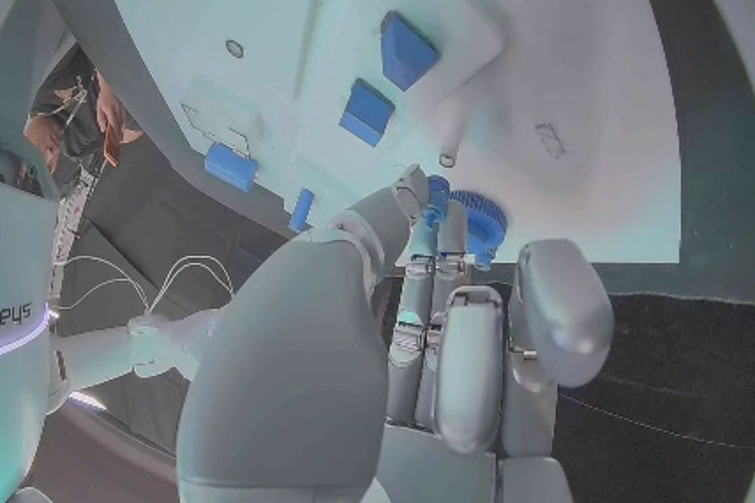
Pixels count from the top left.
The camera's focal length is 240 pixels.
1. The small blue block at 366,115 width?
Maybe 0.020 meters.
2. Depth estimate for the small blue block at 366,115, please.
Roughly 0.104 meters.
